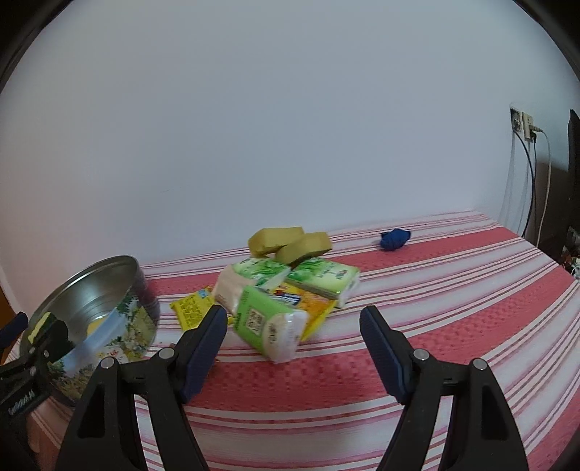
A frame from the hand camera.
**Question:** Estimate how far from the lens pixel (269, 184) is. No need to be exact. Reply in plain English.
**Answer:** The camera is 39 centimeters from pixel (269, 184).

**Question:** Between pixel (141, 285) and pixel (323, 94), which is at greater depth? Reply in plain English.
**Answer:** Pixel (323, 94) is farther.

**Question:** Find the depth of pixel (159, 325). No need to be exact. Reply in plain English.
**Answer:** Somewhere near 24 centimeters.

